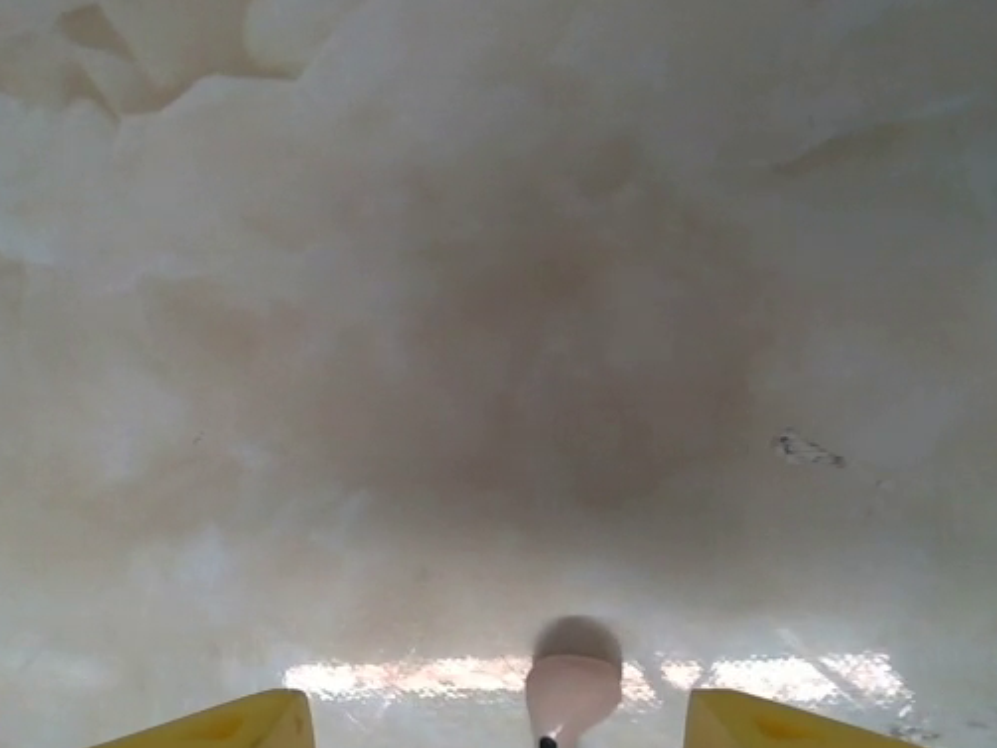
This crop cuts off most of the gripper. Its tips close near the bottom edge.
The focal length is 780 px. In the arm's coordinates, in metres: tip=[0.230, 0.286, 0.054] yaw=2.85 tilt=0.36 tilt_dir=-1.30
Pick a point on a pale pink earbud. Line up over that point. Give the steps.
Pale pink earbud: at (570, 691)
Going straight down, the gripper lands at: (548, 595)
Offset right in the image ≈ 0.005 m
Offset up in the image ≈ -0.013 m
Image right, in the arm's axes = (cos(yaw), sin(yaw)) = (cos(2.85), sin(2.85)) = (-0.958, 0.287)
Image up, in the arm's axes = (-sin(yaw), cos(yaw)) = (-0.287, -0.958)
Move = offset right * image right + offset up * image up = 0.005 * (-0.958, 0.287) + (-0.013) * (-0.287, -0.958) = (-0.001, 0.014) m
New position = tip + move = (0.230, 0.286) + (-0.001, 0.014) = (0.229, 0.300) m
Length of the move = sqrt((-0.001)^2 + 0.014^2) = 0.014 m
Lined up before the move (within 0.02 m)? 0.014 < 0.02, so yes
